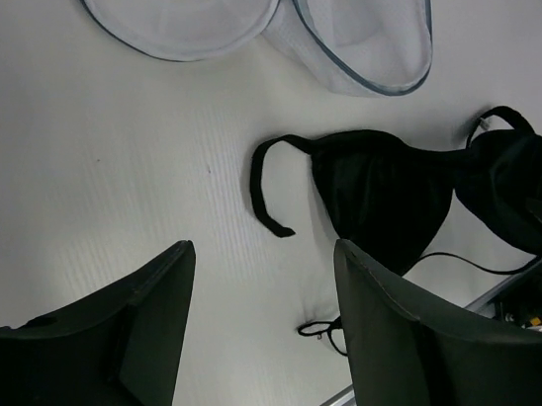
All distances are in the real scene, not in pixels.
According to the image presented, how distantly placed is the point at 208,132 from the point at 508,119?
42.0cm

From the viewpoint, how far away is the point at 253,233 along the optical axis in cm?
34.7

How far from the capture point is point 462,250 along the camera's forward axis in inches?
20.41

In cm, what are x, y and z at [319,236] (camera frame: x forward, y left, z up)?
(38.8, -4.9, -3.3)

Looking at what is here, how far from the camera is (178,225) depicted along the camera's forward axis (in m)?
0.31

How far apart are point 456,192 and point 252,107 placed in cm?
26.7

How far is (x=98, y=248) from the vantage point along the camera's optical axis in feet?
0.91

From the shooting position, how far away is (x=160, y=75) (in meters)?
0.29

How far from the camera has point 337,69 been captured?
313mm

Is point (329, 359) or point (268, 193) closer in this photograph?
point (268, 193)

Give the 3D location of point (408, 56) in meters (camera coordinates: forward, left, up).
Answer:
(0.332, -0.118, 0.126)

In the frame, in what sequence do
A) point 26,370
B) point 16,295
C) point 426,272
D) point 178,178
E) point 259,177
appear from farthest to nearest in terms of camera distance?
point 426,272, point 259,177, point 178,178, point 16,295, point 26,370

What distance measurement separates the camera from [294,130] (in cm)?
35.9

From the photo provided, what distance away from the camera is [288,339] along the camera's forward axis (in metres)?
0.38

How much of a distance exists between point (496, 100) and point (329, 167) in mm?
315

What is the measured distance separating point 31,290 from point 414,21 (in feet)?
1.20

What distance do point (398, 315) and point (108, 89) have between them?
261 mm

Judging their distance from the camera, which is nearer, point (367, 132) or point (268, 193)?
point (268, 193)

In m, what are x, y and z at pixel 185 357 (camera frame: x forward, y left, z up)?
(0.324, 0.072, -0.131)

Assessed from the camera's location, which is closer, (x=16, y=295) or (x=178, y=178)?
(x=16, y=295)

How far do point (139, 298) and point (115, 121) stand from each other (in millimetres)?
221

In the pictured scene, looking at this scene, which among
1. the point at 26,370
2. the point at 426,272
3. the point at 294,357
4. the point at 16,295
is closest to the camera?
the point at 26,370

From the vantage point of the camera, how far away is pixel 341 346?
1.373 feet
